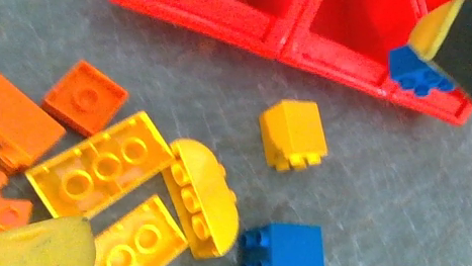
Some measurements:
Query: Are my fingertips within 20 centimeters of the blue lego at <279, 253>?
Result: yes
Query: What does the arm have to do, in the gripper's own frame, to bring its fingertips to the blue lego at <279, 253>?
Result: 0.3 centimeters left, 10.9 centimeters down and 9.1 centimeters forward
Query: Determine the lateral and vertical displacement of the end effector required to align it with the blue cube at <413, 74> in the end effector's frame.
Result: 7.5 centimeters right and 2.3 centimeters down
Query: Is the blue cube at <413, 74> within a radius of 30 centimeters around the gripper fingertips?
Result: yes
